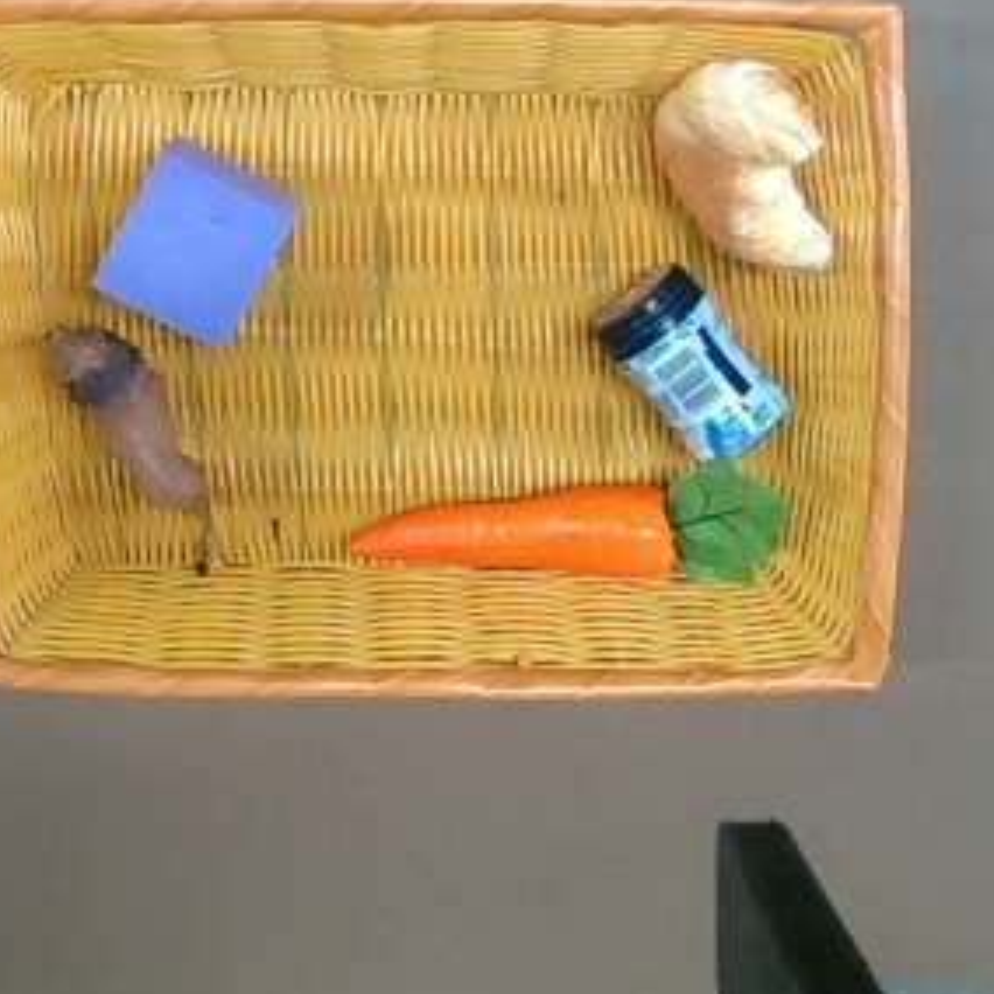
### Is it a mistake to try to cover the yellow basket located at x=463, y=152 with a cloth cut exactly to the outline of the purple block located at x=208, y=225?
Yes.

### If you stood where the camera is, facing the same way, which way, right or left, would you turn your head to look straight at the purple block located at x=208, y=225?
Left.

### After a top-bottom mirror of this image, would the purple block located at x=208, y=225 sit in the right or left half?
Left.

